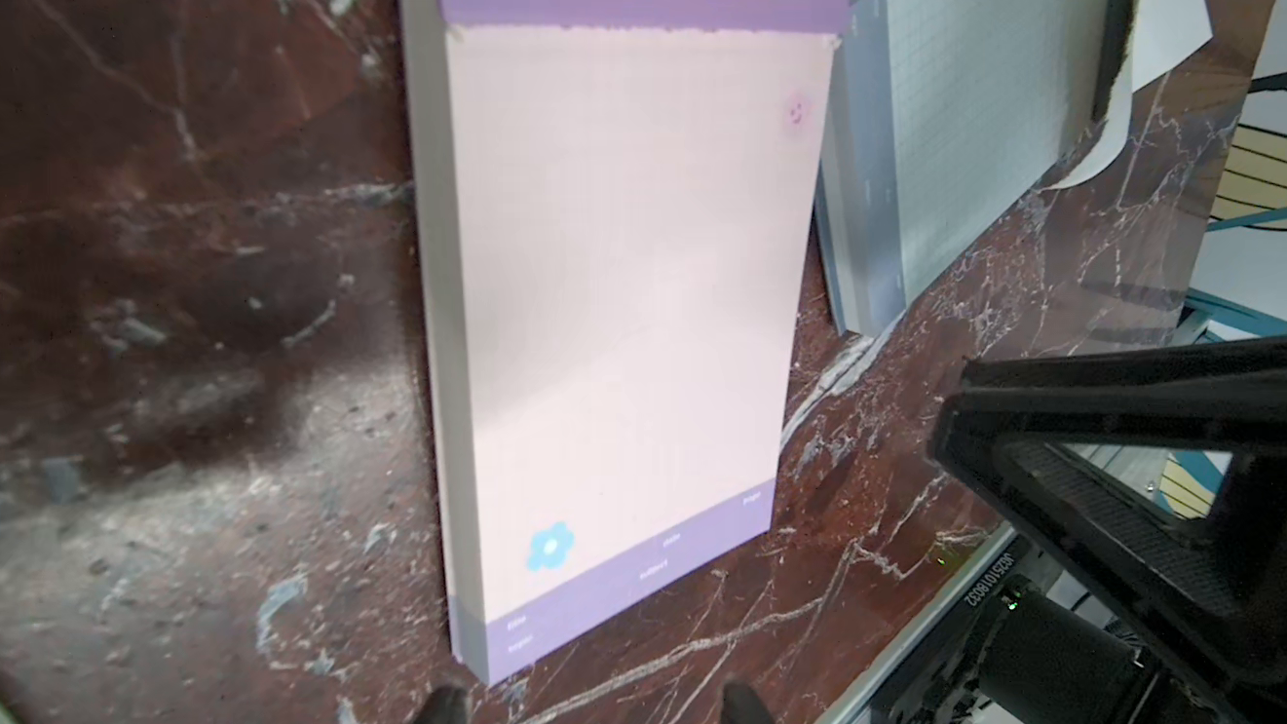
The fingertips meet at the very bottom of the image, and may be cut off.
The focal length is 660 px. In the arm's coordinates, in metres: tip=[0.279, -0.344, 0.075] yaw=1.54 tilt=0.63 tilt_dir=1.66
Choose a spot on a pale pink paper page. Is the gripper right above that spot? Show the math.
Pale pink paper page: pixel (633, 141)
Where the gripper would land: (449, 530)
Gap right in the image ≈ 0.039 m
Gap up in the image ≈ 0.068 m
Image right, in the arm's axes = (cos(yaw), sin(yaw)) = (cos(1.54), sin(1.54)) = (0.031, 1.000)
Image up, in the arm's axes = (-sin(yaw), cos(yaw)) = (-1.000, 0.031)
Move = gap right × image right + gap up × image up = 0.039 × (0.031, 1.000) + 0.068 × (-1.000, 0.031) = (-0.067, 0.041) m
Target = tip + move = (0.279, -0.344) + (-0.067, 0.041) = (0.212, -0.303) m
Length of the move = √((-0.067)² + 0.041²) = 0.079 m
Lined up (within 0.02 m)? 0.079 ≥ 0.02, so no
